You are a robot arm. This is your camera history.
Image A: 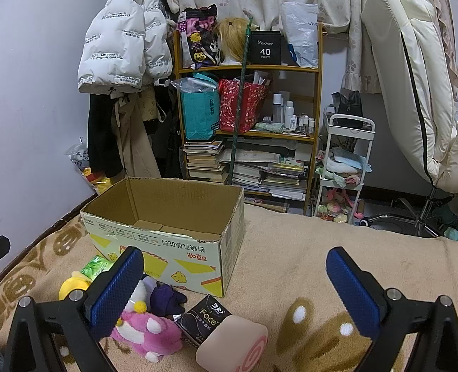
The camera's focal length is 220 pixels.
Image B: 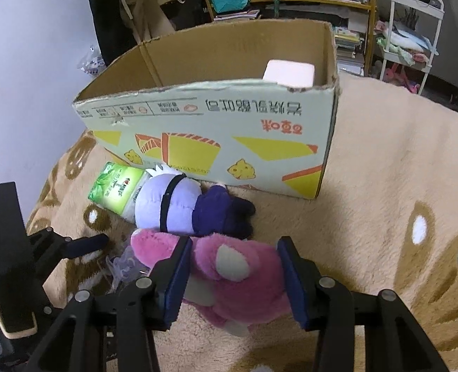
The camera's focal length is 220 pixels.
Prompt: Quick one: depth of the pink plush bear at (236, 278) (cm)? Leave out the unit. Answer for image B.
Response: 9.6

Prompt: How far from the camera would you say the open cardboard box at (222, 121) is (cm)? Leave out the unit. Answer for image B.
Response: 13.3

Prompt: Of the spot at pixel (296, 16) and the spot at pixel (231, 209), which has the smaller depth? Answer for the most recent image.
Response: spot at pixel (231, 209)

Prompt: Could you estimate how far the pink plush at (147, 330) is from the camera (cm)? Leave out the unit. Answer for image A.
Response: 19.6

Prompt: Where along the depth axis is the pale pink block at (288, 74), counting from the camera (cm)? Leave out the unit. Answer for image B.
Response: 18.9

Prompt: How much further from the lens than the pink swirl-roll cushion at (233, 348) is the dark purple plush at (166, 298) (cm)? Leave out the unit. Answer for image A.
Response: 8.0

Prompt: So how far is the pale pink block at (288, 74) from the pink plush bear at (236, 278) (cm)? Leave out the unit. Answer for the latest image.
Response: 18.8

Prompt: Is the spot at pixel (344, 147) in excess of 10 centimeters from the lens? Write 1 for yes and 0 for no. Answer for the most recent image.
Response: 1

